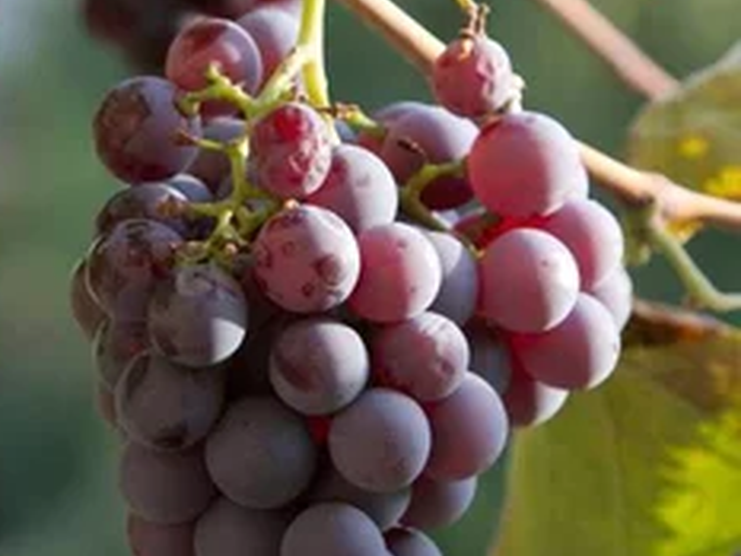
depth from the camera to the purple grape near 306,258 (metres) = 0.54
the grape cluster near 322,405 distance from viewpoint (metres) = 0.55
